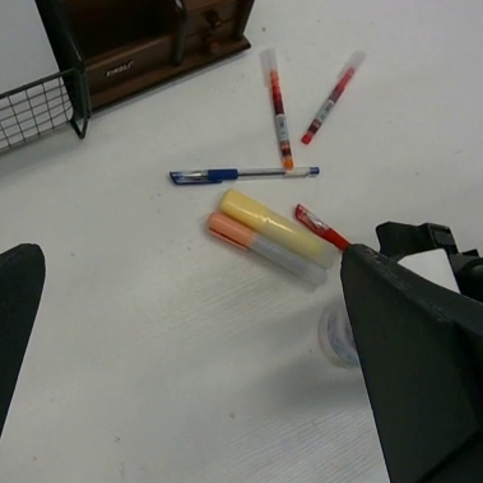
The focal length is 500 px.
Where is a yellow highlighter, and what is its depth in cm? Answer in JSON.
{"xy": [241, 208], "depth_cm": 45.5}
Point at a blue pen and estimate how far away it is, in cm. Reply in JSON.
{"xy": [210, 176], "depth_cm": 47.4}
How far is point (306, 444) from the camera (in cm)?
40.4
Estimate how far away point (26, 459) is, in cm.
37.1
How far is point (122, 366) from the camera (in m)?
0.406
